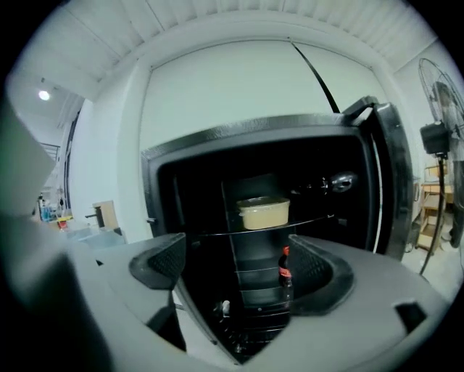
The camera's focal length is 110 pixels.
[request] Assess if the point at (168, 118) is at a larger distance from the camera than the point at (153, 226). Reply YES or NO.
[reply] YES
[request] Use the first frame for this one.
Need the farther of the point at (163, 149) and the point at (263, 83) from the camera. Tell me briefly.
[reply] Farther: the point at (263, 83)
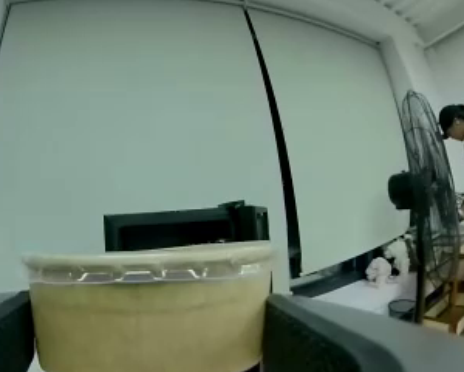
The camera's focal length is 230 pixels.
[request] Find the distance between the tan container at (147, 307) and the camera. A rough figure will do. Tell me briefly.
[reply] Its depth is about 6 cm.
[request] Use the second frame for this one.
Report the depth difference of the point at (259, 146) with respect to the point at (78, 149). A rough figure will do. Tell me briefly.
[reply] It's 46 cm farther away.
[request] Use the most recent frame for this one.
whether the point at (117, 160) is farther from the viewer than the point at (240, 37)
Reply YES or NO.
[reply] NO
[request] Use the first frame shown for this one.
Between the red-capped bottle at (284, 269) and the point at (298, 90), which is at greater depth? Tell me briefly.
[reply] The point at (298, 90) is further.
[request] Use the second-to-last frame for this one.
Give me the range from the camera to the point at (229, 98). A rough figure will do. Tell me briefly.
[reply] About 70 cm from the camera.
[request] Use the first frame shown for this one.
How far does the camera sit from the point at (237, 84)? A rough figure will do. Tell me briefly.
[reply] It's about 69 cm away.
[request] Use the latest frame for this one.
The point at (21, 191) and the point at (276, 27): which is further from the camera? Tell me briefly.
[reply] That would be the point at (276, 27).
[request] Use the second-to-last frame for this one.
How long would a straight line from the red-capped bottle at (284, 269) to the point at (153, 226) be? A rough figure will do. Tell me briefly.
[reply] It's about 36 cm.
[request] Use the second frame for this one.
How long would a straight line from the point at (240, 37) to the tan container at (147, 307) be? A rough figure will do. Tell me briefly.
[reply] About 187 cm.
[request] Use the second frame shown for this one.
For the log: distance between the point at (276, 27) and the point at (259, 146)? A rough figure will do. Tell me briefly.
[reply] roughly 110 cm
